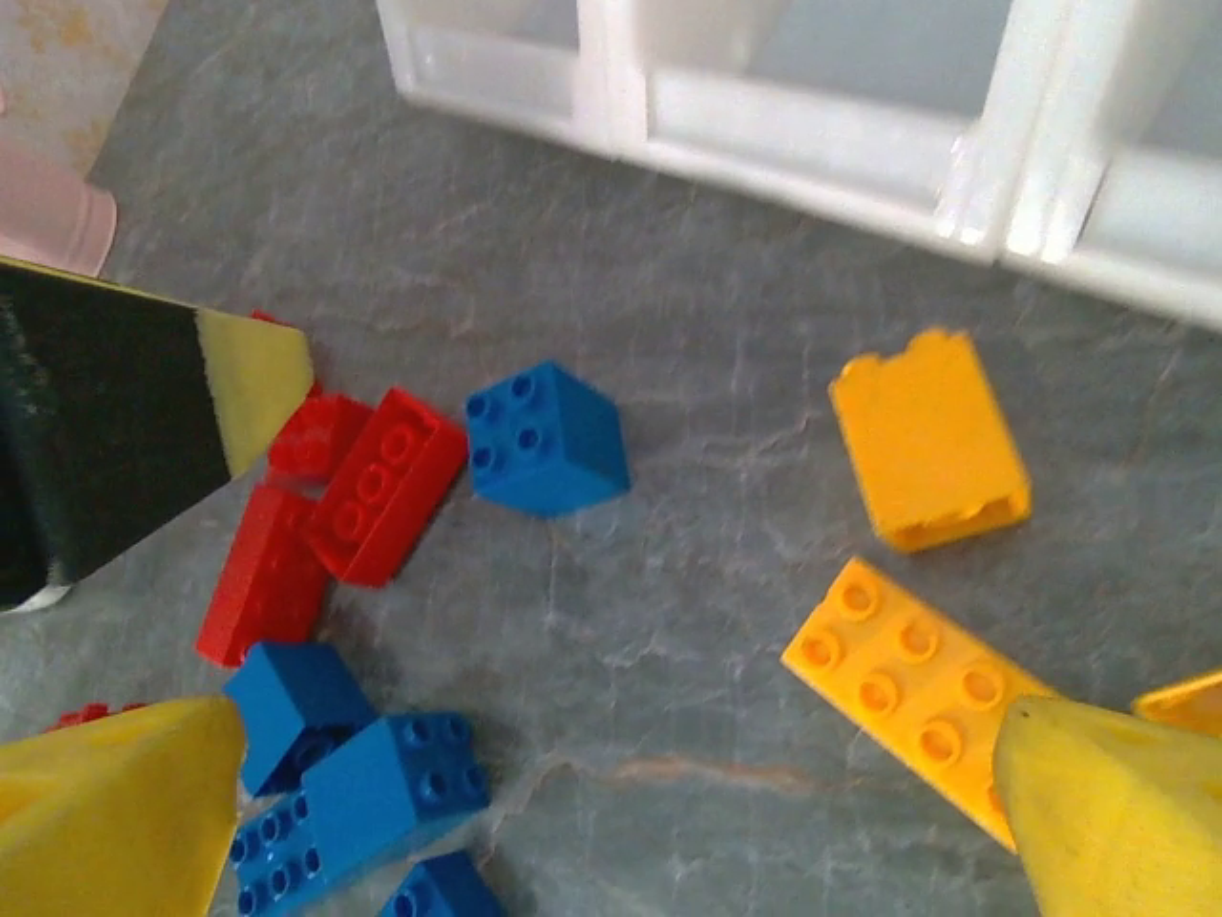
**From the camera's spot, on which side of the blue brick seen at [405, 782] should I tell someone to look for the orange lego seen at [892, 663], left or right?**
Right.

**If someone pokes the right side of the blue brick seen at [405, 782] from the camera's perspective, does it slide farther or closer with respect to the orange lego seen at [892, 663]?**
Farther.

